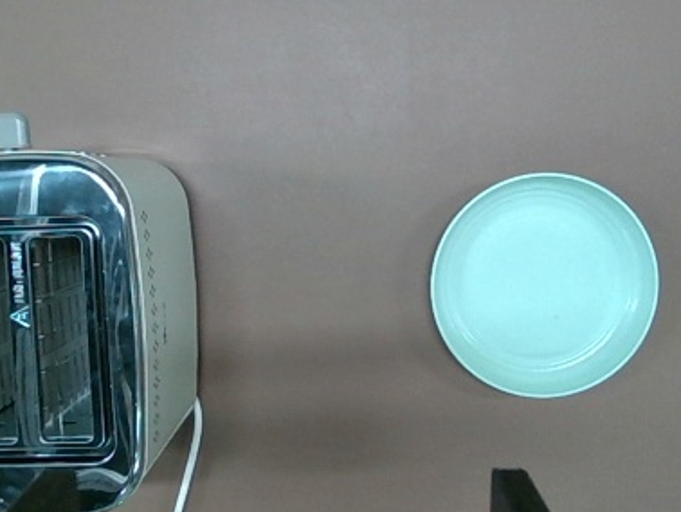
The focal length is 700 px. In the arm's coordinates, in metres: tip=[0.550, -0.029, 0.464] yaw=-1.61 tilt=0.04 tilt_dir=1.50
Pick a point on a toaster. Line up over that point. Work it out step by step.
Toaster: at (56, 301)
Spot straight below the gripper: (344, 242)
Error right in the picture ≈ -0.197 m
Error up in the picture ≈ -0.022 m
Picture right, in the arm's axes = (cos(yaw), sin(yaw)) = (cos(-1.61), sin(-1.61)) = (-0.039, -0.999)
Picture up, in the arm's axes = (-sin(yaw), cos(yaw)) = (0.999, -0.039)
Move = error right · picture right + error up · picture up = -0.197 · (-0.039, -0.999) + (-0.022) · (0.999, -0.039) = (-0.014, 0.198) m
Goal = tip + move = (0.550, -0.029) + (-0.014, 0.198) = (0.536, 0.169) m
Distance to move = √((-0.014)² + 0.198²) = 0.198 m
Already lined up (within 0.02 m)? 0.198 ≥ 0.02, so no
